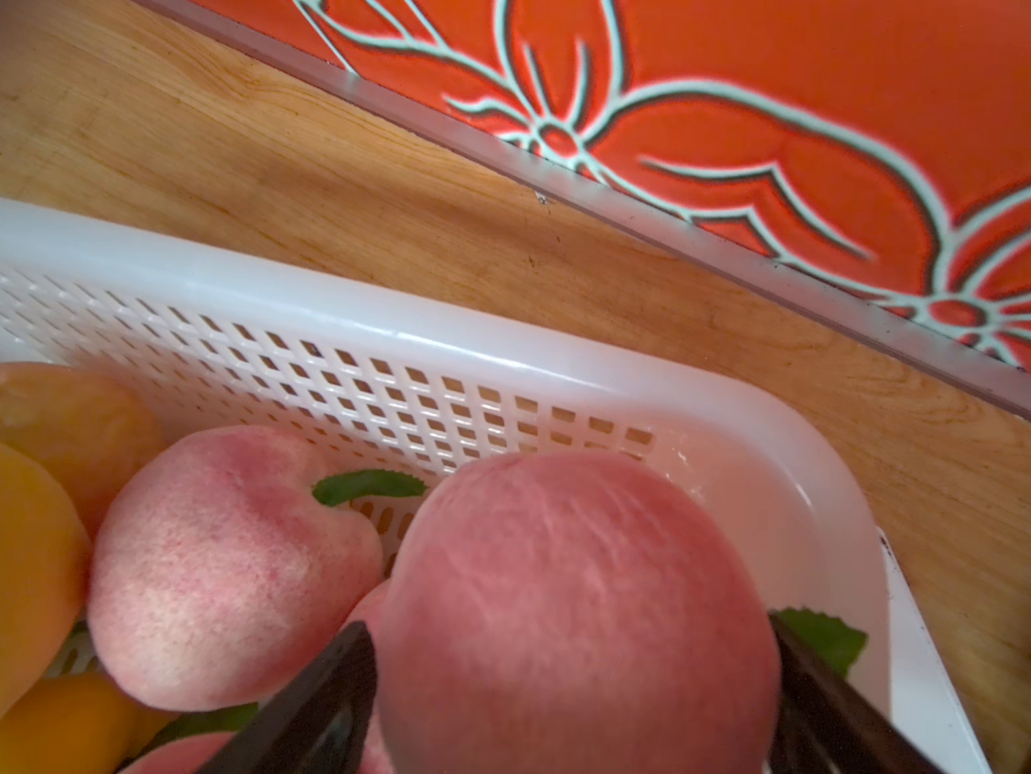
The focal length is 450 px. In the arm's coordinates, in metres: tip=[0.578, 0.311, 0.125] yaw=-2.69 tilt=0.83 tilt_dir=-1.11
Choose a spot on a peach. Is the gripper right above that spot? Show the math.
Peach: at (234, 570)
Spot straight below the gripper: (565, 642)
Gap right in the picture ≈ -0.090 m
Gap up in the picture ≈ 0.013 m
Picture right, in the arm's axes = (cos(yaw), sin(yaw)) = (cos(-2.69), sin(-2.69)) = (-0.900, -0.436)
Picture up, in the arm's axes = (-sin(yaw), cos(yaw)) = (0.436, -0.900)
Move = gap right × picture right + gap up × picture up = -0.090 × (-0.900, -0.436) + 0.013 × (0.436, -0.900) = (0.087, 0.028) m
New position = tip + move = (0.578, 0.311) + (0.087, 0.028) = (0.665, 0.339) m
Distance to move = √(0.087² + 0.028²) = 0.091 m
Lined up (within 0.02 m)? 0.091 ≥ 0.02, so no
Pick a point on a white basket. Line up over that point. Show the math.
White basket: at (419, 385)
Spot straight below the gripper: (565, 642)
Gap right in the picture ≈ -0.042 m
Gap up in the picture ≈ 0.059 m
Picture right, in the arm's axes = (cos(yaw), sin(yaw)) = (cos(-2.69), sin(-2.69)) = (-0.900, -0.436)
Picture up, in the arm's axes = (-sin(yaw), cos(yaw)) = (0.436, -0.900)
Move = gap right × picture right + gap up × picture up = -0.042 × (-0.900, -0.436) + 0.059 × (0.436, -0.900) = (0.064, -0.035) m
New position = tip + move = (0.578, 0.311) + (0.064, -0.035) = (0.642, 0.276) m
Distance to move = √(0.064² + (-0.035)²) = 0.073 m
Lined up already (within 0.02 m)? 0.073 ≥ 0.02, so no
